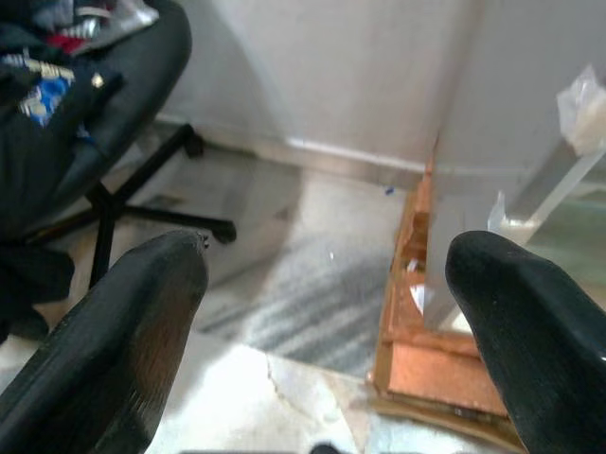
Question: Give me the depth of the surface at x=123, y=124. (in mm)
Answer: 540mm

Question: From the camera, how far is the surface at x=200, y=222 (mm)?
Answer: 868mm

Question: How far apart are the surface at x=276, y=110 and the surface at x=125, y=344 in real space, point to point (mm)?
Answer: 883mm

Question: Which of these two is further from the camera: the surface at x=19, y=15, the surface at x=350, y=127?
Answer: The surface at x=350, y=127

